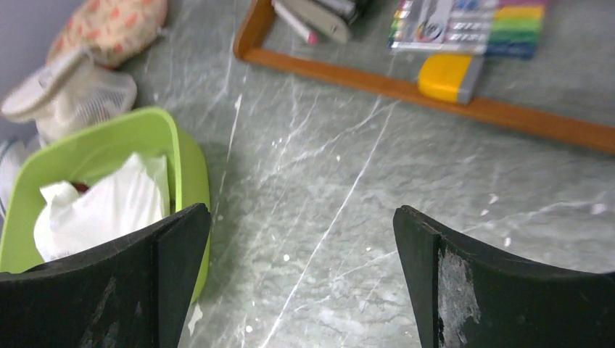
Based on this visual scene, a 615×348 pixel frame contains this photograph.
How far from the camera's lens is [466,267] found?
3.08 inches

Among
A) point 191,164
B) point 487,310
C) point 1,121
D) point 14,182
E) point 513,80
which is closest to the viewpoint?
point 487,310

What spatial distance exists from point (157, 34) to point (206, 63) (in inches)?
5.20

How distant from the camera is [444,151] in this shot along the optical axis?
1.065 feet

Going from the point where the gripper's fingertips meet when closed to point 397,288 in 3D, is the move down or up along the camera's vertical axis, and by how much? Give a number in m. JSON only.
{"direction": "down", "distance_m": 0.098}

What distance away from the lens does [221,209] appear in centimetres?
42.2

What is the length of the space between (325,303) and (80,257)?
0.957 feet

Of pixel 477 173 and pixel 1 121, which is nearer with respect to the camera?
pixel 477 173

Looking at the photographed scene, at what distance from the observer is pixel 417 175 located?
0.330 metres

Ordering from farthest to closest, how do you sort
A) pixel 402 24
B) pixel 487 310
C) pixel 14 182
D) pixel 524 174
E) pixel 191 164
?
pixel 14 182 > pixel 191 164 > pixel 402 24 > pixel 524 174 > pixel 487 310

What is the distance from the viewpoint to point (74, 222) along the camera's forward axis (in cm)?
41.5

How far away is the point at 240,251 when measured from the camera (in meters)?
0.396

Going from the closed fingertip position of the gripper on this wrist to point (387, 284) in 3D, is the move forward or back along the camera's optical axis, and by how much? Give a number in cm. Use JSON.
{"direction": "forward", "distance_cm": 16.9}

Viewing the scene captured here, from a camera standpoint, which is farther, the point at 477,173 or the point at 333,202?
the point at 333,202

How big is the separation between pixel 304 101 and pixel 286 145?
62 millimetres

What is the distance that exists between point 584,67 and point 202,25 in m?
0.515

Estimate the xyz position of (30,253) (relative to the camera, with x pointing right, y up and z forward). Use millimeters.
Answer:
(-440, -126, 484)

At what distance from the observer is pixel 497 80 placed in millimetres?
317

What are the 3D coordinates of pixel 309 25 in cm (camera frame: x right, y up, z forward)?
(-0.5, 18.9, 40.2)

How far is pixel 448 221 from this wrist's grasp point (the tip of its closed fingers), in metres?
0.214

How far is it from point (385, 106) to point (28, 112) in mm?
507

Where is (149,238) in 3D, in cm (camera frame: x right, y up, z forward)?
(-5.1, -2.1, 9.8)

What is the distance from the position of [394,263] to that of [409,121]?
0.153 metres

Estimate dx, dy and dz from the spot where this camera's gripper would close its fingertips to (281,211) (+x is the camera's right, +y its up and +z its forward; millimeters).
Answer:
(-33, -29, 235)

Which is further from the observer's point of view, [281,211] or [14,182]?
[14,182]

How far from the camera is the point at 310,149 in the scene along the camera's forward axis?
1.273 feet

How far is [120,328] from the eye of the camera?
0.262 feet
